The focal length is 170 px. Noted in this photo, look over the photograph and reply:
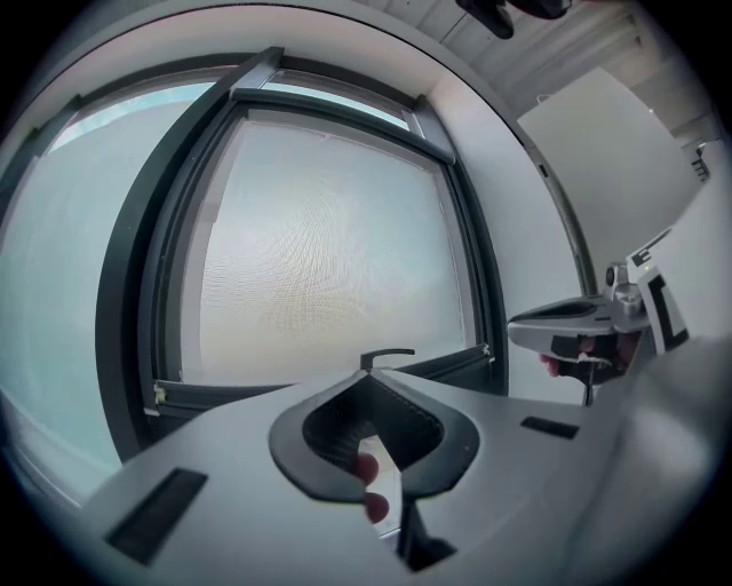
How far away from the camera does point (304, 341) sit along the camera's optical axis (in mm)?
306

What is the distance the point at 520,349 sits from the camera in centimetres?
38.7

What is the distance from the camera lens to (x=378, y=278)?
0.394 meters

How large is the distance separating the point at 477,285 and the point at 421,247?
209 millimetres

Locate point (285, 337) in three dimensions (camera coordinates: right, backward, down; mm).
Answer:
(-148, -293, 84)

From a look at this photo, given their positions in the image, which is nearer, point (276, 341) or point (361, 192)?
point (276, 341)

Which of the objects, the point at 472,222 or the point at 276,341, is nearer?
the point at 276,341

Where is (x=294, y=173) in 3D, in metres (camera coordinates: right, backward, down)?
(-0.174, -0.354, -0.286)

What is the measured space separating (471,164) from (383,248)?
58.3 cm

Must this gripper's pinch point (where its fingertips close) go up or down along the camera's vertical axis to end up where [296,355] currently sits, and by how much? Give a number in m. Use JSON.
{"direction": "down", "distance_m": 0.065}

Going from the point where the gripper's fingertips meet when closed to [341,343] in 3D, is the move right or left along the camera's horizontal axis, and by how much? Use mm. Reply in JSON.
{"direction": "left", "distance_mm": 58}

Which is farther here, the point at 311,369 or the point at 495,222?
the point at 495,222

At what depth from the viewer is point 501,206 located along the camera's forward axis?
0.458 meters

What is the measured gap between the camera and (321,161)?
0.390m

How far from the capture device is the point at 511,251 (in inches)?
17.17

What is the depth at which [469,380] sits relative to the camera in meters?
0.402

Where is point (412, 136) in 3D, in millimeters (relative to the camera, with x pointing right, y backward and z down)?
(167, -495, -565)

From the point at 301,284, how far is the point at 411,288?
0.262 metres

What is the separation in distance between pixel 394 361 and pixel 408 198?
47.0 centimetres

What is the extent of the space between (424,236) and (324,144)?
40.2 centimetres

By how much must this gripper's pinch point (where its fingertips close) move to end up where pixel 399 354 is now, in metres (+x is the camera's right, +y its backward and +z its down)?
(0.068, -0.270, 0.092)

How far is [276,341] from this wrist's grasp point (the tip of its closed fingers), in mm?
248

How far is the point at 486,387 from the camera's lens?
1.379 feet

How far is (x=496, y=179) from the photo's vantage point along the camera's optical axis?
460mm

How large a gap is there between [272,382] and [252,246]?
258 mm
